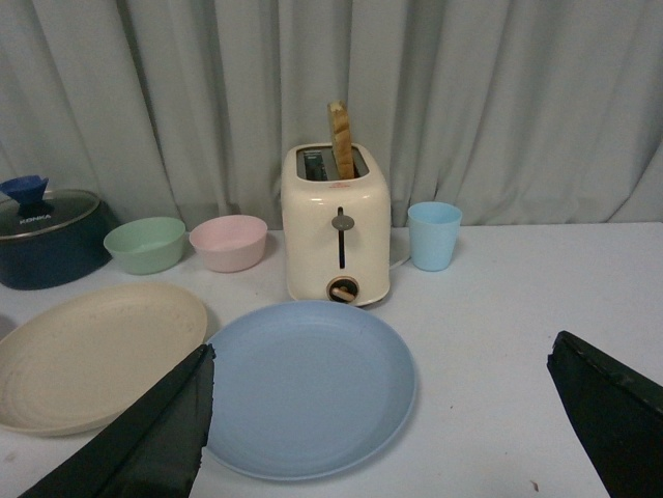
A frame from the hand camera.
Q1. Would the toaster turn out narrow enough for fingers spreading to 20 centimeters?
A1. yes

Q2. Moving the toaster toward the beige plate seen at (79, 363): is that a move to the left or to the right in this view?
A2. left

Q3. To be placed on the toaster, does the beige plate seen at (79, 363) have to go down or up in the frame?
A3. up

Q4. What should the robot do to move the toaster seen at (337, 220) to where the light blue plate seen at (316, 378) is? Give the distances along the camera's left/right, up/down and forward/back.
A4. left 2.2 centimeters / down 16.5 centimeters / back 1.8 centimeters

